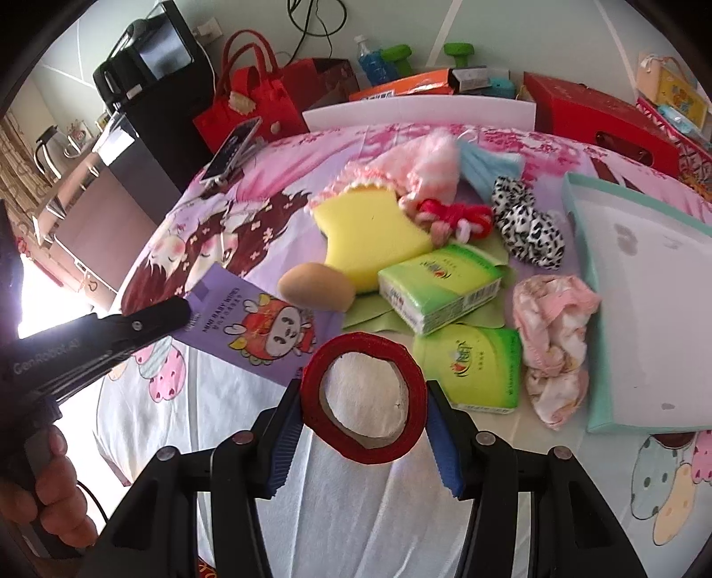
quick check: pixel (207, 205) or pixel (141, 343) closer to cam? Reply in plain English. It's pixel (141, 343).
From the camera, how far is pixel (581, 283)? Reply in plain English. About 13.6 centimetres.
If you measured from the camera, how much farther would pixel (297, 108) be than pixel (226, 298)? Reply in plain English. 24.0 centimetres.
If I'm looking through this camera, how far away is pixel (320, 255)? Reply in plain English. 23.2 centimetres, roughly.
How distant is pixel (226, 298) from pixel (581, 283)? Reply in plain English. roughly 22.8 centimetres
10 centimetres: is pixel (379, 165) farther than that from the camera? Yep
